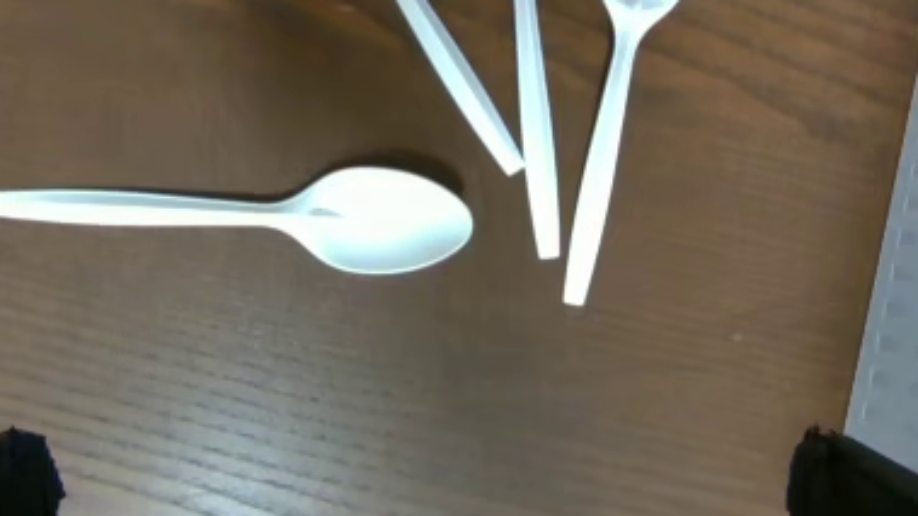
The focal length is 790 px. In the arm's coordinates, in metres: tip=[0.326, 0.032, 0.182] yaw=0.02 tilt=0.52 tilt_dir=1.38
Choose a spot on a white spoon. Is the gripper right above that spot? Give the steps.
White spoon: at (379, 221)
Spot straight below the gripper: (350, 315)
Offset right in the picture ≈ 0.009 m
Offset up in the picture ≈ 0.034 m
Picture right, in the arm's axes = (cos(yaw), sin(yaw)) = (cos(0.02), sin(0.02)) = (1.000, 0.020)
Picture up, in the arm's axes = (-sin(yaw), cos(yaw)) = (-0.020, 1.000)
Move = offset right · picture right + offset up · picture up = 0.009 · (1.000, 0.020) + 0.034 · (-0.020, 1.000) = (0.008, 0.034) m
New position = tip + move = (0.326, 0.032) + (0.008, 0.034) = (0.334, 0.066) m
Length of the move = √(0.008² + 0.034²) = 0.035 m
Lined up (within 0.02 m)? 0.035 ≥ 0.02, so no
